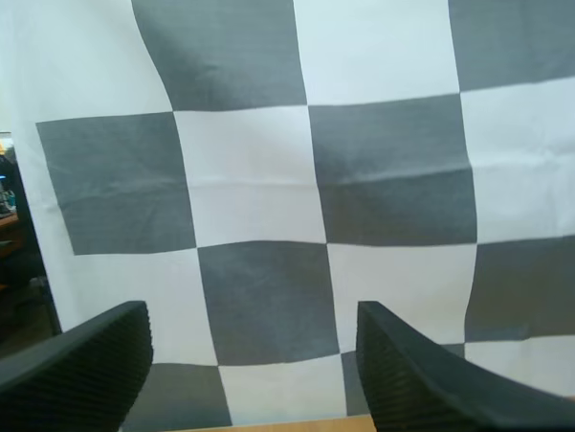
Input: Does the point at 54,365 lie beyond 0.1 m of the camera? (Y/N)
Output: N.
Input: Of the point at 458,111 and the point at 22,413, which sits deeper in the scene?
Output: The point at 458,111.
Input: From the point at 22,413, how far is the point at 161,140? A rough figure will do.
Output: 0.37 m.
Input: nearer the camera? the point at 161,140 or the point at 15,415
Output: The point at 15,415.
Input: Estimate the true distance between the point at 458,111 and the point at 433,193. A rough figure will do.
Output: 0.08 m.
